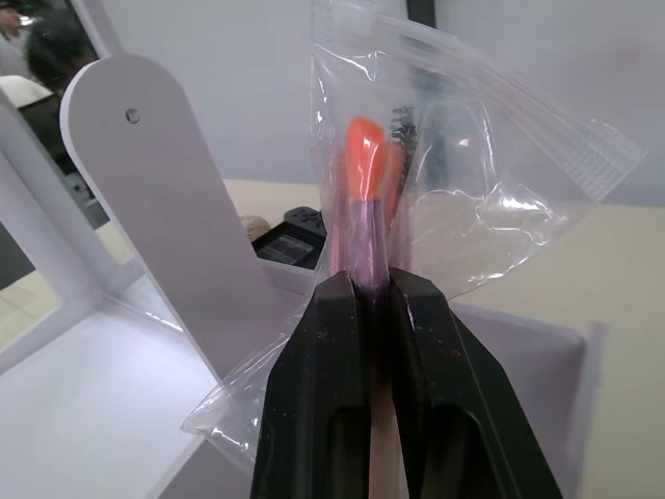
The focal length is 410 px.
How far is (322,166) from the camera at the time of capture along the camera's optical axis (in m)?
0.12

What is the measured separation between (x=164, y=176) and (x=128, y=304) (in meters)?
0.17

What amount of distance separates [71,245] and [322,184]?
0.20 m

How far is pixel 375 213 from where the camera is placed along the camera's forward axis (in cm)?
9.7

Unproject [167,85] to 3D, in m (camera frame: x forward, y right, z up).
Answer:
(0.109, -0.044, 0.042)

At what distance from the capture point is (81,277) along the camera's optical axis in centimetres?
25.1

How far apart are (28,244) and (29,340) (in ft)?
0.19

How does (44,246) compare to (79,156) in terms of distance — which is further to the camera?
(44,246)

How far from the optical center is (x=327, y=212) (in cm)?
10.9

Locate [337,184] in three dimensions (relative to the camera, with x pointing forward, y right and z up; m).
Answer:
(0.106, 0.001, 0.015)

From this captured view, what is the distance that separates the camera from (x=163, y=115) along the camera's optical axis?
110 millimetres

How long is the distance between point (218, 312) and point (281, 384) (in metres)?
0.08

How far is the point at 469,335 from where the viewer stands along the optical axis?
0.07m

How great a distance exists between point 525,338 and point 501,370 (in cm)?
10.0

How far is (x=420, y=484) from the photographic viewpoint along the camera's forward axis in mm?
63

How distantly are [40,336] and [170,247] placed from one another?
0.602 feet

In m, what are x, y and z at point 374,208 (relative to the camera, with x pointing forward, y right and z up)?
(0.097, 0.010, 0.008)

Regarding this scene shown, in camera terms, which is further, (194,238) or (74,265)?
(74,265)

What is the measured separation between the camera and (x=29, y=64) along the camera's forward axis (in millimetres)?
205

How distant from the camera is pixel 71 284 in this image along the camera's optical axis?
0.25 metres

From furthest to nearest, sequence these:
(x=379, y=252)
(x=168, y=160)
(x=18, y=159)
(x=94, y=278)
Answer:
1. (x=94, y=278)
2. (x=18, y=159)
3. (x=168, y=160)
4. (x=379, y=252)

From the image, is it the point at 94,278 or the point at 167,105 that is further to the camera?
the point at 94,278

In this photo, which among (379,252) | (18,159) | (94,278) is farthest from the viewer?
(94,278)
